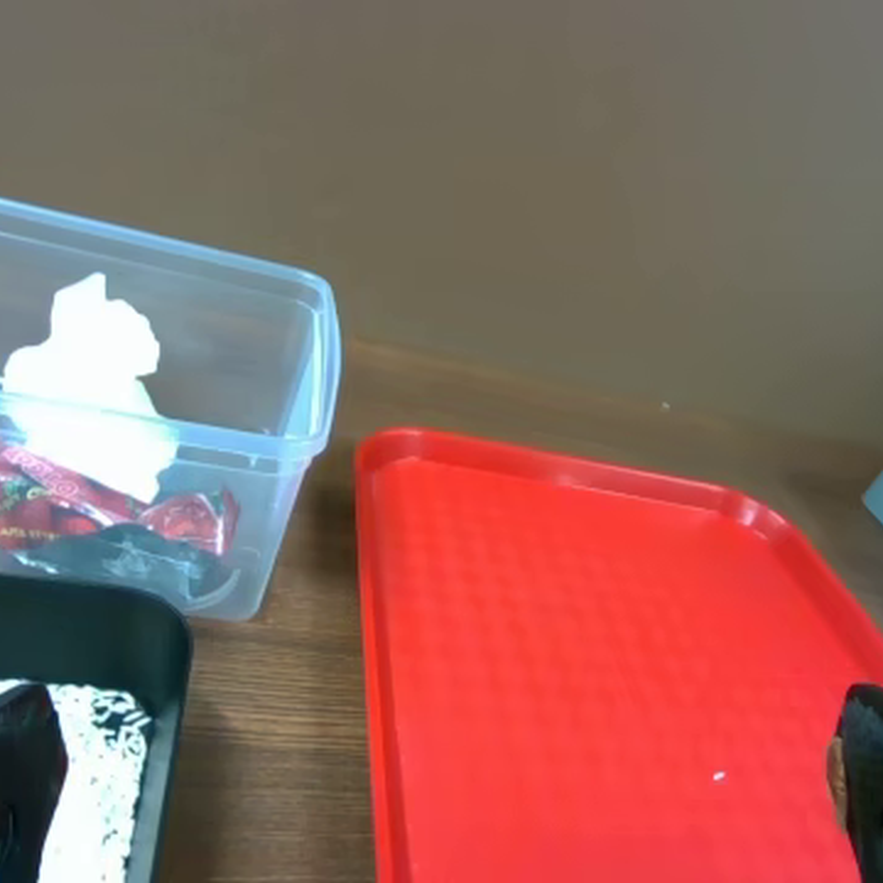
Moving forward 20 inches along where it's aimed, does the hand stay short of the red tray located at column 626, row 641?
No.

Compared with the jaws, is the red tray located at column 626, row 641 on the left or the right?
Right.

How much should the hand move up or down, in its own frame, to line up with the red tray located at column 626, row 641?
Down 7.5 inches.

